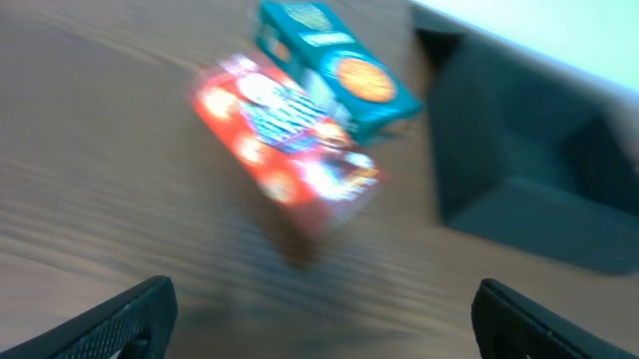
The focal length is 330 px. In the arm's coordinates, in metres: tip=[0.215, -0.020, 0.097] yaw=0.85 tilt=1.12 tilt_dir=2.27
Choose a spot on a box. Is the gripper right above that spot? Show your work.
Box: at (287, 141)
Where the gripper would land: (258, 352)
Gap right in the image ≈ -0.002 m
Gap up in the image ≈ 0.121 m
Image right, in the arm's axes = (cos(yaw), sin(yaw)) = (cos(0.85), sin(0.85)) = (0.660, 0.751)
Image up, in the arm's axes = (-sin(yaw), cos(yaw)) = (-0.751, 0.660)
Move = gap right × image right + gap up × image up = -0.002 × (0.660, 0.751) + 0.121 × (-0.751, 0.660) = (-0.092, 0.078) m
Target = tip + move = (0.215, -0.020) + (-0.092, 0.078) = (0.123, 0.058) m
Length of the move = √((-0.092)² + 0.078²) = 0.121 m
Lined up (within 0.02 m)? 0.121 ≥ 0.02, so no
